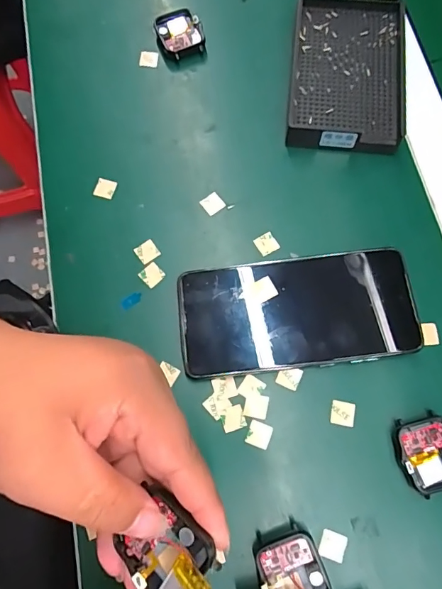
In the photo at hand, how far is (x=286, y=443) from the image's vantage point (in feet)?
0.931

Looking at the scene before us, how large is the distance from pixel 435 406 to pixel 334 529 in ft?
0.343

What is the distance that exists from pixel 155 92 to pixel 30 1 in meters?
0.163

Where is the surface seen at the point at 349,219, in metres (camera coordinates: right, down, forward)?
(0.101, -0.059, 0.332)

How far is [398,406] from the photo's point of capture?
28.4cm

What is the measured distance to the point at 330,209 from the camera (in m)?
0.335

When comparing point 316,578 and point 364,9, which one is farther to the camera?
point 364,9

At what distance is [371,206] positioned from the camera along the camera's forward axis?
0.333 meters

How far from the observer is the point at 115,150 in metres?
0.355

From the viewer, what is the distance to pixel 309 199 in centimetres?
33.9

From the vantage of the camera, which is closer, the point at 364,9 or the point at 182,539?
the point at 182,539

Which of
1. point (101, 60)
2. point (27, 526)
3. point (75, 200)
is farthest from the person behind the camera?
point (101, 60)

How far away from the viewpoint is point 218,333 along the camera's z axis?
29.4 cm

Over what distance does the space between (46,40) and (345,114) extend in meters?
0.282

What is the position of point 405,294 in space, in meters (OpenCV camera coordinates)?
(0.129, 0.000, 0.294)

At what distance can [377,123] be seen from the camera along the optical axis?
33.6 centimetres

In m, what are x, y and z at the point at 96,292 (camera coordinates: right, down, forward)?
(-0.092, -0.002, 0.317)

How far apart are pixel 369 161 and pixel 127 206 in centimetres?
20.0

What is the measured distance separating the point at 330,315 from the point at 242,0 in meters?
0.308

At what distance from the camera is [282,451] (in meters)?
0.283

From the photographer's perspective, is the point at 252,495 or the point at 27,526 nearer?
the point at 27,526

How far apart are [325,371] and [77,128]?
0.289m

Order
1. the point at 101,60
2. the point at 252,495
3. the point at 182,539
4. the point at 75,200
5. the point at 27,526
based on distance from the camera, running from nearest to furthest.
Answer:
the point at 182,539, the point at 27,526, the point at 252,495, the point at 75,200, the point at 101,60
